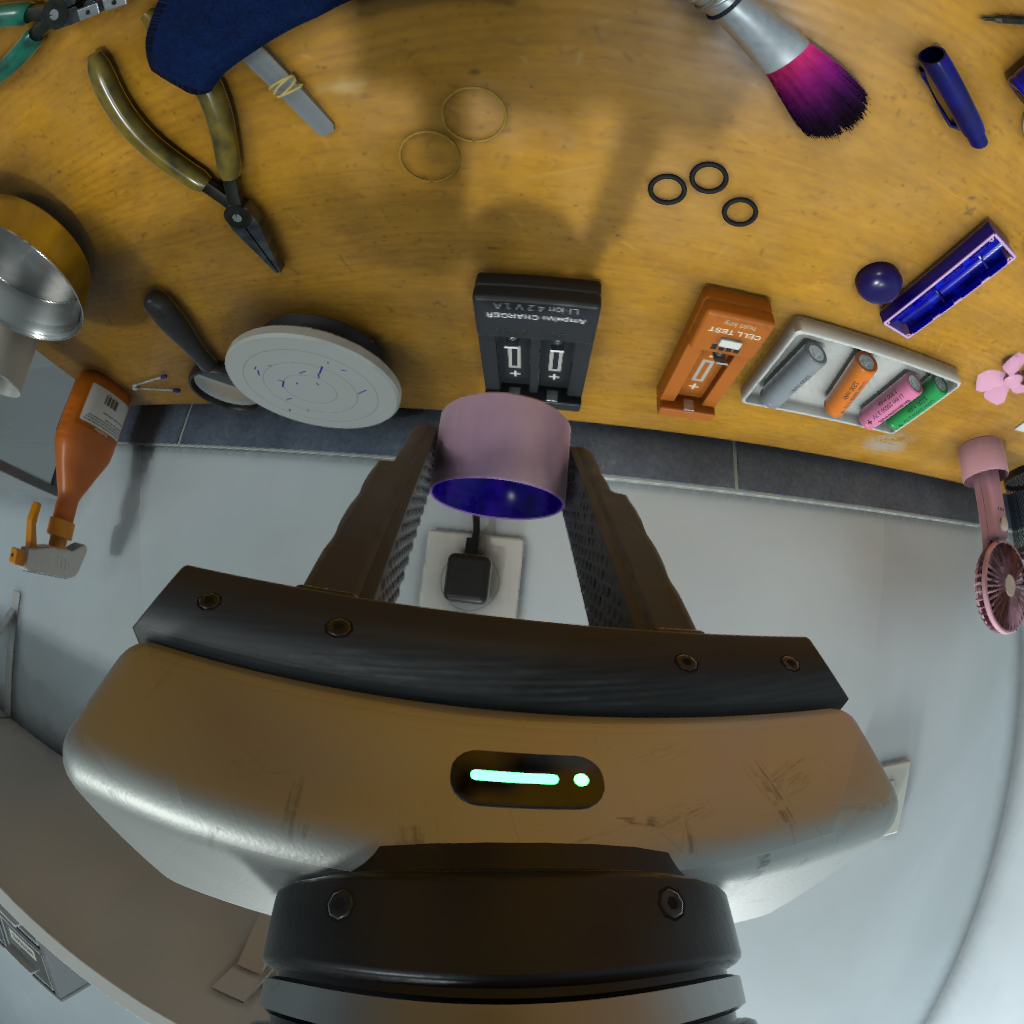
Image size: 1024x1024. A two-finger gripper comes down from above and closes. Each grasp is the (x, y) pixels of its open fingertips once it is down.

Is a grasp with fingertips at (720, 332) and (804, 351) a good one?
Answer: No

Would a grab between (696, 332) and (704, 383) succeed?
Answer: No

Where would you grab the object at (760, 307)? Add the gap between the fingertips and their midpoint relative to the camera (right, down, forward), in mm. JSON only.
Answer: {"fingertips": [[657, 348], [748, 366]], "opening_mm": 68, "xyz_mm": [129, -104, 289]}

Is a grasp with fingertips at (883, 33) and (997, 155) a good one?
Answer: Yes

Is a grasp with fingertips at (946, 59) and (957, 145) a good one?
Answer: No

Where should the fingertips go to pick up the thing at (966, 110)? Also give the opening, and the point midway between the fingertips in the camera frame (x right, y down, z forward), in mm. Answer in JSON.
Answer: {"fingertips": [[916, 115], [981, 81]], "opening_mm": 39, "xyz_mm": [173, -163, 74]}

